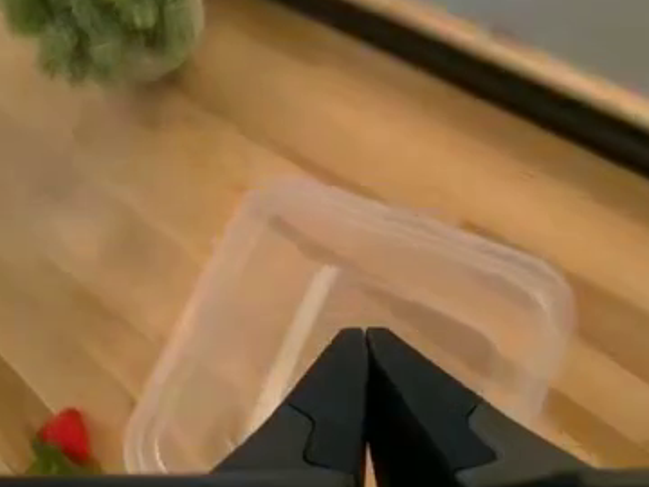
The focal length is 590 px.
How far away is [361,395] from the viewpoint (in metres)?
0.077

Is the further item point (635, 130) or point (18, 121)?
point (18, 121)

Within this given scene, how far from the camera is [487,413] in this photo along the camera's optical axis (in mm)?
72

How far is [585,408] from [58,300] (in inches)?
12.97

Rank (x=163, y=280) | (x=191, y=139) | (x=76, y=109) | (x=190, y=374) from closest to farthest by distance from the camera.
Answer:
(x=190, y=374), (x=163, y=280), (x=191, y=139), (x=76, y=109)

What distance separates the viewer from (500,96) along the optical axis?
14.20 inches

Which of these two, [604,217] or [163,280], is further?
[163,280]

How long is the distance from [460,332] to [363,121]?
0.490 feet

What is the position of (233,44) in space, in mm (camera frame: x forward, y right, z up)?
(433, -67, 146)

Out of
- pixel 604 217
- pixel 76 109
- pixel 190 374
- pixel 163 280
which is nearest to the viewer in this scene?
pixel 604 217

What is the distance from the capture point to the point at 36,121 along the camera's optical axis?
457mm

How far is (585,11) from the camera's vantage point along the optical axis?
36.2cm

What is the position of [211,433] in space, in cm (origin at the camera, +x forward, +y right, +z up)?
(33.6, -6.5, -11.0)

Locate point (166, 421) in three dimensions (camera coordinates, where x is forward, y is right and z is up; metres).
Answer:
(0.346, -0.094, -0.106)

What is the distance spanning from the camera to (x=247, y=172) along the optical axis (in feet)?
1.284

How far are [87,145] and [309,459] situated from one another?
0.424 metres

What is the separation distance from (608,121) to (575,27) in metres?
0.067

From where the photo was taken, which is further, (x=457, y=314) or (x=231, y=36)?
(x=231, y=36)

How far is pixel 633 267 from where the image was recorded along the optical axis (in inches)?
12.19

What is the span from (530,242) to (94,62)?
0.939 ft

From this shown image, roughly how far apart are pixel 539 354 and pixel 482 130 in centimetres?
13.7

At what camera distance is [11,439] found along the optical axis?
36.7cm

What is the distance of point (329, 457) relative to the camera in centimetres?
6.1
